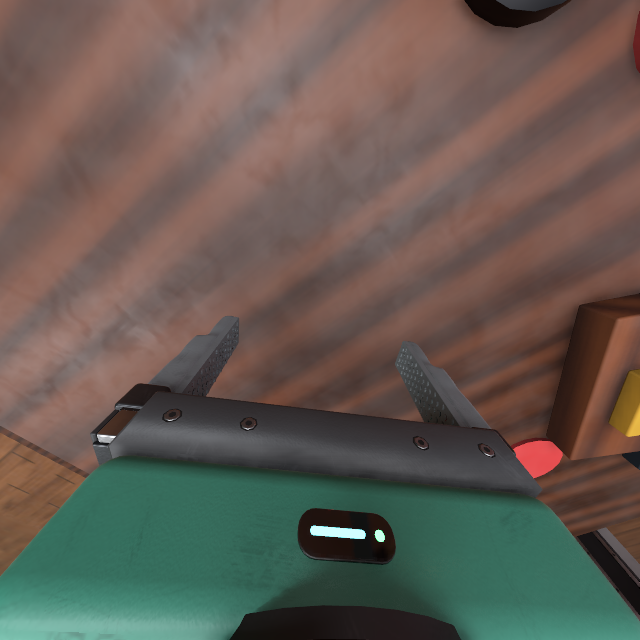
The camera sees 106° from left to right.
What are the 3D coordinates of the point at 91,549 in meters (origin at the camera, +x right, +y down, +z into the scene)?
(-0.037, 0.038, 0.039)

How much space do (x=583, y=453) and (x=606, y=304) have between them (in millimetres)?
152

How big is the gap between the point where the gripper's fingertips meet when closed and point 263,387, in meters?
0.104

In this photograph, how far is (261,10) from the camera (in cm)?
12.7

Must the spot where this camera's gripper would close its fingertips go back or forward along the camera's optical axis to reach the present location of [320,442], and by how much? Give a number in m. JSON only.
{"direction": "back", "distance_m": 0.099}

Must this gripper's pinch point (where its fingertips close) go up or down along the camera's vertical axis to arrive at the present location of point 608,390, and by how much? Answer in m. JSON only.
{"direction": "down", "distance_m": 0.044}

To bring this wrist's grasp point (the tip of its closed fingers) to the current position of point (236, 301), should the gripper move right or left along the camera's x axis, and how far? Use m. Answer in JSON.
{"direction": "left", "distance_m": 0.069}

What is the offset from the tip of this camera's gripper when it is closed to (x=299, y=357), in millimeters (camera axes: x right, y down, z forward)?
(-19, 20, 56)

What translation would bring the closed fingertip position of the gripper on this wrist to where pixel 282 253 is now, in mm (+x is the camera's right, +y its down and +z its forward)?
(-29, -65, 16)

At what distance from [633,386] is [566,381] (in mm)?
39

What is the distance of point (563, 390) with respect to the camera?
0.752 ft

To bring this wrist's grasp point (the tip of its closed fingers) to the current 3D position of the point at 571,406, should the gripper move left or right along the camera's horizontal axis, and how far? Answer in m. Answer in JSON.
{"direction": "right", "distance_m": 0.236}

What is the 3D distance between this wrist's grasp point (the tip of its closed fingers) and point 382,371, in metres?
0.093

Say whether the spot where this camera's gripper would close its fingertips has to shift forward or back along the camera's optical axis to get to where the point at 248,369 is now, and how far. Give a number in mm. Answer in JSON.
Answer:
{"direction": "forward", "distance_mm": 61}

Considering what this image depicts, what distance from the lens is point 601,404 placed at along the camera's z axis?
0.206m

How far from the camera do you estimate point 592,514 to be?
1.087ft

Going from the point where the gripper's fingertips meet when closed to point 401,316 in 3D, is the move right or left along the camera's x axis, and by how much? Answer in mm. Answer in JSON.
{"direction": "right", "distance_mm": 69}

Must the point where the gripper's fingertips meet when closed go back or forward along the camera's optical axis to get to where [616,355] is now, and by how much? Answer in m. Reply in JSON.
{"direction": "forward", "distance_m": 0.021}

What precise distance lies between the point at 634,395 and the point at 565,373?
41 millimetres

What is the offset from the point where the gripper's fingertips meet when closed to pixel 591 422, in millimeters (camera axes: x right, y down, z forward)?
(245, 78, 51)
